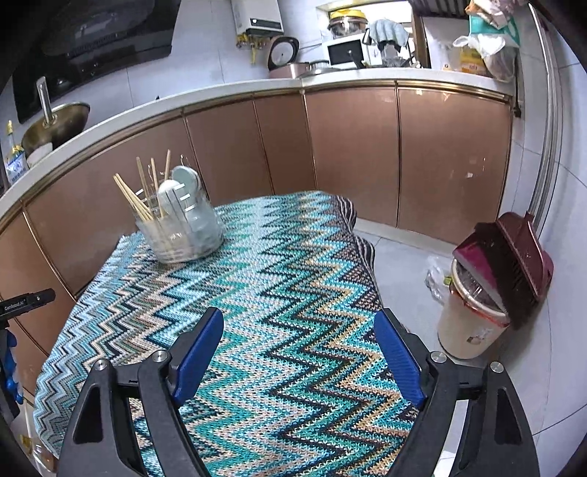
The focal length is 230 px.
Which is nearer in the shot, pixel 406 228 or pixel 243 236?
pixel 243 236

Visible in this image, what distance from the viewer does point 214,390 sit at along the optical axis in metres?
0.173

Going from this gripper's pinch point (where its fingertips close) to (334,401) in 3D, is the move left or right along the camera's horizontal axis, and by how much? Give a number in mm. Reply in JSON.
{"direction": "right", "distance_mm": 28}

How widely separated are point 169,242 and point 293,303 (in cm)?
23.6

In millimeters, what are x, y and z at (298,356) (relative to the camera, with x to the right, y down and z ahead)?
(-1, 101, 198)

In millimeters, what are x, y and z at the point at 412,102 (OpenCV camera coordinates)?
(421, -544, 628)

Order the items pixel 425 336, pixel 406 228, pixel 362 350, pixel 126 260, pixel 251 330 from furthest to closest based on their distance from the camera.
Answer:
pixel 406 228 > pixel 425 336 > pixel 126 260 > pixel 251 330 > pixel 362 350

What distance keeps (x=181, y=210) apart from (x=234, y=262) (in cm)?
11.5

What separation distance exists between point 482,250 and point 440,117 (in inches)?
19.39

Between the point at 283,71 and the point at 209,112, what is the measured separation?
2.882 ft

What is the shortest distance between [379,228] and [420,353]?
3.482 ft

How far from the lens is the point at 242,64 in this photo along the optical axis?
1.090 metres

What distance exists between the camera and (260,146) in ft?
2.685

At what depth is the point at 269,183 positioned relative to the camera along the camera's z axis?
91.5 cm

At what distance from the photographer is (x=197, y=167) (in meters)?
0.648

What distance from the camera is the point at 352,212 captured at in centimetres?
44.1

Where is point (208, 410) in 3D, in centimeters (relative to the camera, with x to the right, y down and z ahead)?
(-8.3, 14.7, 15.6)

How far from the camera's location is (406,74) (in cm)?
56.6

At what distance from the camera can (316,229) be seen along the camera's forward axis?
0.368 metres

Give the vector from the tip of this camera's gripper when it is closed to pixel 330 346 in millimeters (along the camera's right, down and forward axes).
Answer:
(28, 56, 73)

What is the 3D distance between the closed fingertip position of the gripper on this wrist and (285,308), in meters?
0.125

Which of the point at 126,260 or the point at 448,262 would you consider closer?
the point at 126,260

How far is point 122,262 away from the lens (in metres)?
0.405

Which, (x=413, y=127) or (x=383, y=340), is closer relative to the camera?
(x=383, y=340)

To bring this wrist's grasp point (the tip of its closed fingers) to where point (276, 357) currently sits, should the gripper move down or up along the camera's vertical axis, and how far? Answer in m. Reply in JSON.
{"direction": "down", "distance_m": 0.068}

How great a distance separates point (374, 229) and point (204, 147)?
0.852 metres

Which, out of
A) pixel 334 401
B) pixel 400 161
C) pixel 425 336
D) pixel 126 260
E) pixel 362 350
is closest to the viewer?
pixel 334 401
